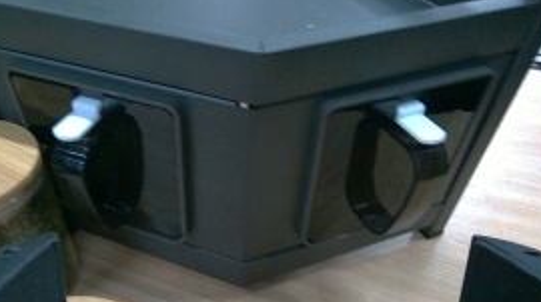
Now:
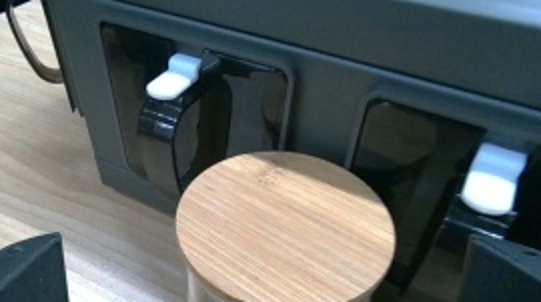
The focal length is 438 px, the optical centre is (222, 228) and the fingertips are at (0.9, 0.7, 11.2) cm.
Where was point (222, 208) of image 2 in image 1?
out of view
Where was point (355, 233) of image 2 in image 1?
[5, 166]
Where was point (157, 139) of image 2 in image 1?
out of view
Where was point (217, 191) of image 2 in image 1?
out of view
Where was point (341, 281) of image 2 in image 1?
out of view
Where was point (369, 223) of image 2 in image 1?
[18, 159]
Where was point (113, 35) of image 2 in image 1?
out of view
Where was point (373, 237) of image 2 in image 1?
[15, 167]
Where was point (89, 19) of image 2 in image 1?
out of view
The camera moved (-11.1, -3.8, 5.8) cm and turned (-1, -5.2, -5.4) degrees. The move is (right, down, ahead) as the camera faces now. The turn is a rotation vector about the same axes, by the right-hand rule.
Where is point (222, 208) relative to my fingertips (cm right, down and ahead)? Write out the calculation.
Same point in image 1: out of view, so can't triangulate
Depth: about 13.8 cm
Right of the camera = (x - centre x) * depth / focal length = (222 - 222) * 13.8 / 438 = 0.0 cm
Down from the camera = (y - centre y) * depth / focal length = (208 - 228) * 13.8 / 438 = -0.6 cm
Offset = (right, down, depth) - fingertips = (0.0, -0.6, 13.8) - (0.9, 0.7, 11.2) = (-0.9, -1.3, 2.6) cm
If I closed now, would that point be between the fingertips? no
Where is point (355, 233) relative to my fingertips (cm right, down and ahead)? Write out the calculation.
Same point in image 1: (5, 166)
Lens distortion: small
With the camera's turn undone = (5, 166) rotated by (1, 5.2, 5.4) degrees = (59, 143)
Shift in x = 59 - 355 = -296 px
Pixels from centre = 59 - 222 = -163 px
Depth = (focal length * move right - pixels from centre * move ahead) / shift = (438 * (-11.1) - (-163) * 5.8) / (-296) = (-4861.8 - (-945.4)) / (-296) = -3916.4 / (-296) = 13.2 cm
Right of the camera = (x - centre x) * depth / focal length = (355 - 222) * 13.2 / 438 = 4.0 cm
Down from the camera = (y - centre y) * depth / focal length = (233 - 228) * 13.2 / 438 = 0.2 cm
Offset = (right, down, depth) - fingertips = (4.0, 0.2, 13.2) - (0.9, 0.7, 11.2) = (3.1, -0.5, 2.0) cm
If I closed now, would that point be between the fingertips? no
